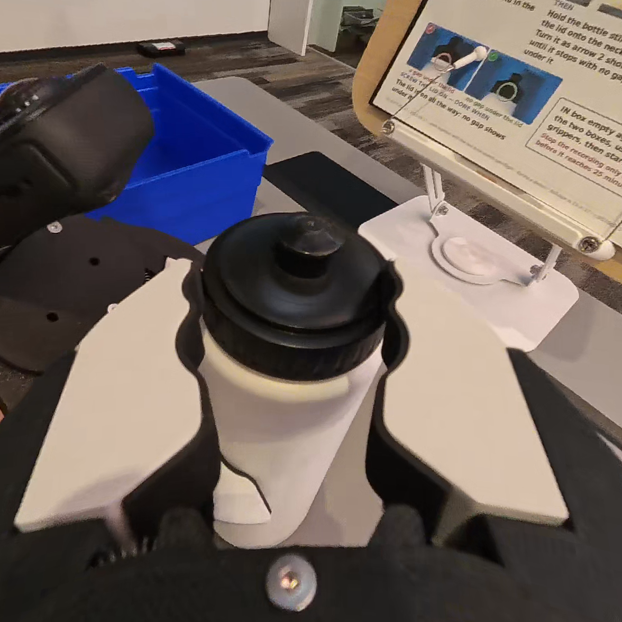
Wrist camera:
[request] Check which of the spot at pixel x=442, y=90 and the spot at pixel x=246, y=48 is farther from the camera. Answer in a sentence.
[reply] Ranking the spot at pixel x=442, y=90 and the spot at pixel x=246, y=48 by depth, the farther comes out as the spot at pixel x=246, y=48.
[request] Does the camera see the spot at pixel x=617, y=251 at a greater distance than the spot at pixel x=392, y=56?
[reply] No
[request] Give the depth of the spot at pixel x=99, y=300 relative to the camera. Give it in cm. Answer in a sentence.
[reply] The depth of the spot at pixel x=99, y=300 is 16.9 cm.
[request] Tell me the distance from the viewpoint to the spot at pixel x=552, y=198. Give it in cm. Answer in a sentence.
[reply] From the viewpoint of this photo, the spot at pixel x=552, y=198 is 32.6 cm away.
